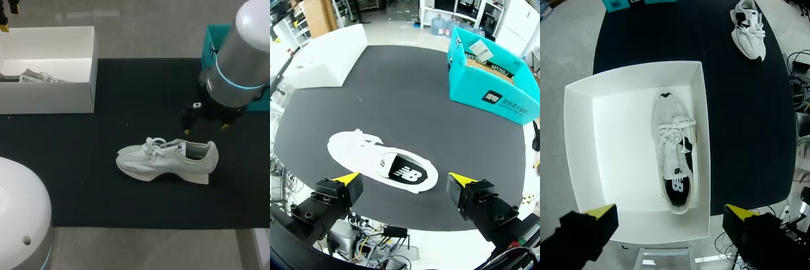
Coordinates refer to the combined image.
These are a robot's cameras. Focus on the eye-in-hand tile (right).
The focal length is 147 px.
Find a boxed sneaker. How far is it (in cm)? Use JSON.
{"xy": [676, 155], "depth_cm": 31.9}
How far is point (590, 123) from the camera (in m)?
0.375
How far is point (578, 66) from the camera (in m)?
1.070
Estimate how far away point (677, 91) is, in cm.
38.0
